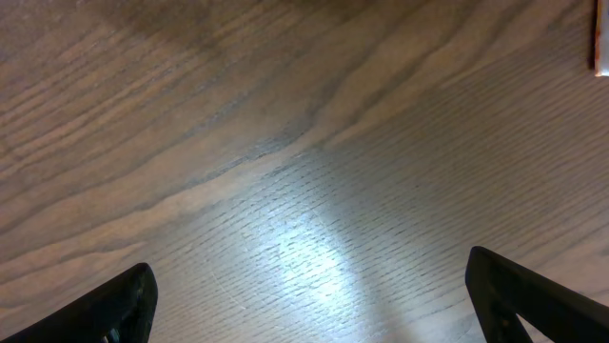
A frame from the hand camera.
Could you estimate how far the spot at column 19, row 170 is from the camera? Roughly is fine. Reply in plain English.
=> Roughly 186 mm.
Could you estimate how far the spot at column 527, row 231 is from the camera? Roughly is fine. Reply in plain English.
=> Roughly 223 mm.
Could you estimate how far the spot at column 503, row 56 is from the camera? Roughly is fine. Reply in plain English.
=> Roughly 181 mm.
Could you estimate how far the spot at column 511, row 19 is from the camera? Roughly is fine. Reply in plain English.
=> Roughly 175 mm.
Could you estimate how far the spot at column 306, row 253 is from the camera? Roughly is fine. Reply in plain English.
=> Roughly 218 mm.
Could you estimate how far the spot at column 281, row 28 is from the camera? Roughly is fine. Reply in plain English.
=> Roughly 169 mm.
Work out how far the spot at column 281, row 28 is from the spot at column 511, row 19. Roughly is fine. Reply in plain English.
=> That's roughly 132 mm.
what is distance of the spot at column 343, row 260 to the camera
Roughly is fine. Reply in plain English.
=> It's 222 mm away.
